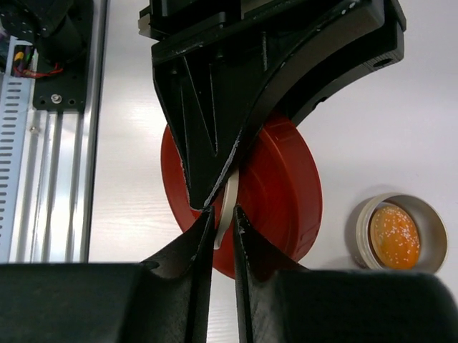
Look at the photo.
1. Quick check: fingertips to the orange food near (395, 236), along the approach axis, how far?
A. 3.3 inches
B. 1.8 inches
A
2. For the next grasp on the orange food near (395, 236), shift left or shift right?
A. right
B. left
A
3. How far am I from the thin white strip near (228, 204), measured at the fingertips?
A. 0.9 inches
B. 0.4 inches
B
